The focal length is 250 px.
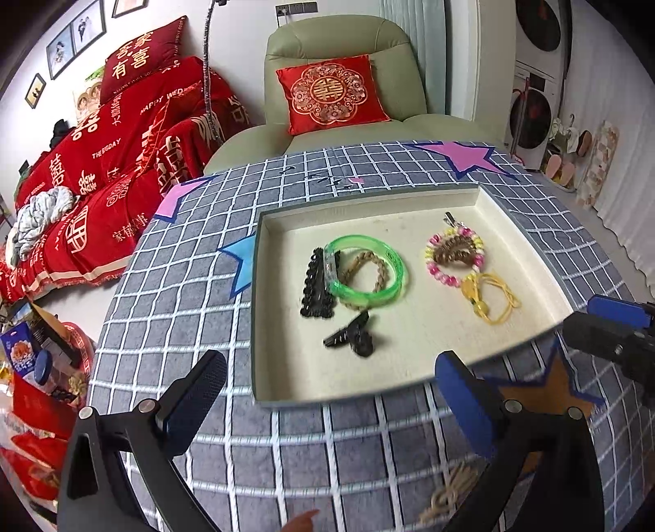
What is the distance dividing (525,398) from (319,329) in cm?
19.1

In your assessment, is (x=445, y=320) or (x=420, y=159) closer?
(x=445, y=320)

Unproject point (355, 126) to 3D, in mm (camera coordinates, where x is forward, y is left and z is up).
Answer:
(831, -93, 583)

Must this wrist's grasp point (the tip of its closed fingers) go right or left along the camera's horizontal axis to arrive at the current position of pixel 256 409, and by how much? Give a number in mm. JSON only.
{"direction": "left", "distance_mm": 57}

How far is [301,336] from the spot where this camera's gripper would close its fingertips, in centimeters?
8.1

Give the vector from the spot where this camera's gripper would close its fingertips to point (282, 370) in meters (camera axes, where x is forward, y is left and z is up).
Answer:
(0.058, 0.038, -0.037)

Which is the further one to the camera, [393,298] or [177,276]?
[177,276]

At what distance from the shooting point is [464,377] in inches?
3.25

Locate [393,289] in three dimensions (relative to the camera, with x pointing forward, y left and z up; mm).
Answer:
(213, -54, -8)

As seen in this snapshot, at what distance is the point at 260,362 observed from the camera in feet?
0.569

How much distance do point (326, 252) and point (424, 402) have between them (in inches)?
6.05

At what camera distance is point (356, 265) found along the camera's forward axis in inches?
9.56

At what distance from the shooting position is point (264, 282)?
232mm

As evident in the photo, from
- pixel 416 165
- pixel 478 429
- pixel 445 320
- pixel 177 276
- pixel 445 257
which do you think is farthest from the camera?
pixel 416 165

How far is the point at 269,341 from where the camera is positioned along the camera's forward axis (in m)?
0.200

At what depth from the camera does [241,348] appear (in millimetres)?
207

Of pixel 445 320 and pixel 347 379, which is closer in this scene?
pixel 347 379

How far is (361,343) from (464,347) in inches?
3.45

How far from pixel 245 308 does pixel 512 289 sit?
0.271 meters

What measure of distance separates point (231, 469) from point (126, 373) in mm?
158

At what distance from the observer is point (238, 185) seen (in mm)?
401

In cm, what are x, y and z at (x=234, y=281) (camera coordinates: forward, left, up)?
(25.7, 10.3, -0.1)

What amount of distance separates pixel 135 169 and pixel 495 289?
1507 mm

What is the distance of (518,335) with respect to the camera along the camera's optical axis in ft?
0.592

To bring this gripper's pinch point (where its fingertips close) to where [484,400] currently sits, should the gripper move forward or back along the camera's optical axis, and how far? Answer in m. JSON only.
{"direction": "back", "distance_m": 0.063}

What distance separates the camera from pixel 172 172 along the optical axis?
0.732 meters

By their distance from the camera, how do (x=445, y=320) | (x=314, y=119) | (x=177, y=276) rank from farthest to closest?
(x=314, y=119) > (x=177, y=276) > (x=445, y=320)
